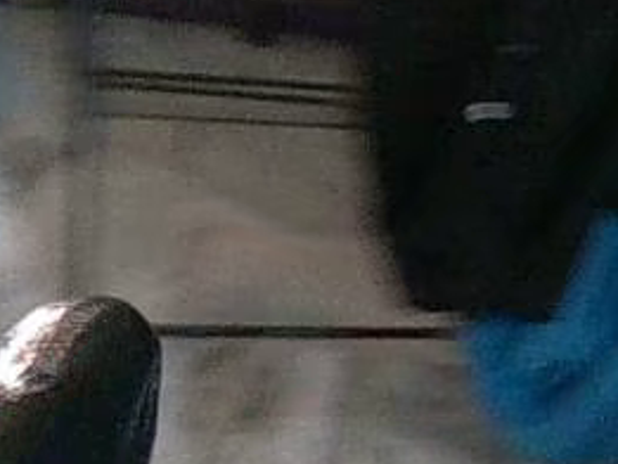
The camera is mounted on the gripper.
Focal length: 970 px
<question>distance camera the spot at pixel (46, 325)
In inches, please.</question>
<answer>3.7</answer>
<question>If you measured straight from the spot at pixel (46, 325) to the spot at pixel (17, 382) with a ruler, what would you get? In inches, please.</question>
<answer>0.5</answer>
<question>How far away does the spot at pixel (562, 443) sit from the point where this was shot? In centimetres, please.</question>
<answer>96.7</answer>
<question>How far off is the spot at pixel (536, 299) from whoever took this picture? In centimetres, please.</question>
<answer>88.4</answer>
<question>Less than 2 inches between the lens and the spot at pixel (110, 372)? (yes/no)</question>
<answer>no</answer>
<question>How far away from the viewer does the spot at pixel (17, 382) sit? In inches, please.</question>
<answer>3.2</answer>
